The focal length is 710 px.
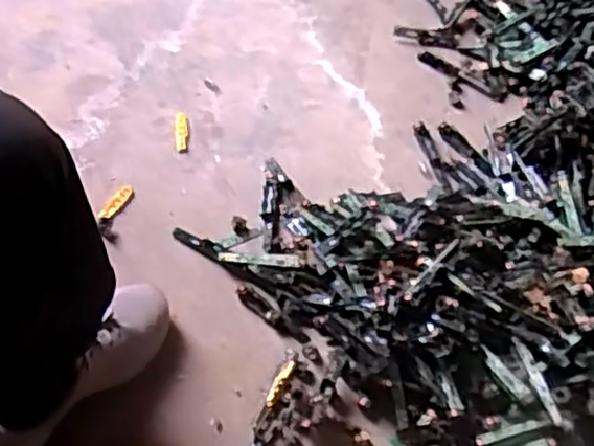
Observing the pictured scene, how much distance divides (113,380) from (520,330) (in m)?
0.459

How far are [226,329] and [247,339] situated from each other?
0.089 feet

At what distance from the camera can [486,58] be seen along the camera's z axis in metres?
1.089

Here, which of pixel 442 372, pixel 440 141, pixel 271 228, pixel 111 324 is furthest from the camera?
pixel 440 141

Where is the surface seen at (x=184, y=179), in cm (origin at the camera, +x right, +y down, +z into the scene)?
(-14.7, -5.7, 92.0)

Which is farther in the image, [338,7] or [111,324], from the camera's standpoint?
[338,7]

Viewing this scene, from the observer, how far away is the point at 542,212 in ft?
3.138

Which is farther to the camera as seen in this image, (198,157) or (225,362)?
(198,157)

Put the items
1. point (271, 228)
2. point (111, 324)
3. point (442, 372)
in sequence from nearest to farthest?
1. point (111, 324)
2. point (442, 372)
3. point (271, 228)

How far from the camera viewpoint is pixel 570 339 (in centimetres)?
89.1

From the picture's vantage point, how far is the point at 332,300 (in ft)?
2.792

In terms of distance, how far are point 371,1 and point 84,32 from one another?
444mm

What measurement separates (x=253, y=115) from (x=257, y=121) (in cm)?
1.1

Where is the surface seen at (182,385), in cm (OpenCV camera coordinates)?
(-13.1, 18.3, 81.1)

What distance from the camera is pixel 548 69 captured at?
1042 millimetres

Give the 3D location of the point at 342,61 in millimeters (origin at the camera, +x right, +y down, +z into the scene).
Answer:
(64, -239, 1067)

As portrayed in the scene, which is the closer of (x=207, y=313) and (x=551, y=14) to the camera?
(x=207, y=313)

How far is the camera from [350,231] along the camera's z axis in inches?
35.21

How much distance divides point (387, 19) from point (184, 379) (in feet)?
2.053

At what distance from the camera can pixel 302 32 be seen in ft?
3.492

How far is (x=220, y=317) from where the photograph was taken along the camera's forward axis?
33.61 inches

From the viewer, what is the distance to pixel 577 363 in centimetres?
88.8

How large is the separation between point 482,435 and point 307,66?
0.530 metres
